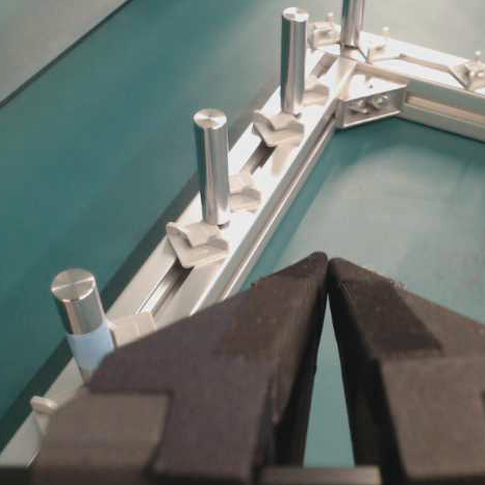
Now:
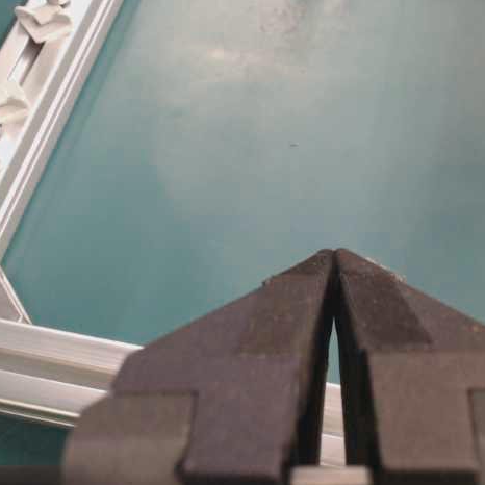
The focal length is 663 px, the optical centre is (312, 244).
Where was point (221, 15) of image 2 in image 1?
[392, 253]
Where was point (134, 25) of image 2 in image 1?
[291, 252]
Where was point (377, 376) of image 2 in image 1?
on the gripper
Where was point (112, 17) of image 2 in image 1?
[268, 239]
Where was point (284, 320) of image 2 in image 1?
on the gripper
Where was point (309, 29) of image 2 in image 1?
out of view
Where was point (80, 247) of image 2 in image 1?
out of view
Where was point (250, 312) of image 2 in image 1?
on the gripper
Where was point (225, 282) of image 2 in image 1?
out of view
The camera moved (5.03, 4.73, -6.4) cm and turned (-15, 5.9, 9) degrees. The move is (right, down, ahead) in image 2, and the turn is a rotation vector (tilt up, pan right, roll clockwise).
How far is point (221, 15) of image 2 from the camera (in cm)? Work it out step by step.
Match in image 1: (392, 253)
Lens distortion: small
Corrected for the turn = (392, 253) rotated by (15, -5.9, -9) degrees = (311, 69)
Disparity in x = 311 - 221 = 90 px
Pixels from centre = 311 - 312 = -1 px
Depth = (focal length * move right - pixels from centre * move ahead) / disparity = (663 * 5.03 - (-1) * (-6.4)) / 90 = (3334.89 - 6.4) / 90 = 3328.49 / 90 = 37.0 cm
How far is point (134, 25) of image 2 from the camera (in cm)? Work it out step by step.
Match in image 1: (291, 252)
Lens distortion: small
Corrected for the turn = (291, 252) rotated by (15, -5.9, -9) degrees = (208, 84)
Disparity in x = 208 - 134 = 74 px
Pixels from centre = 208 - 312 = -104 px
Depth = (focal length * move right - pixels from centre * move ahead) / disparity = (663 * 5.03 - (-104) * (-6.4)) / 74 = (3334.89 - 665.6) / 74 = 2669.29 / 74 = 36.1 cm
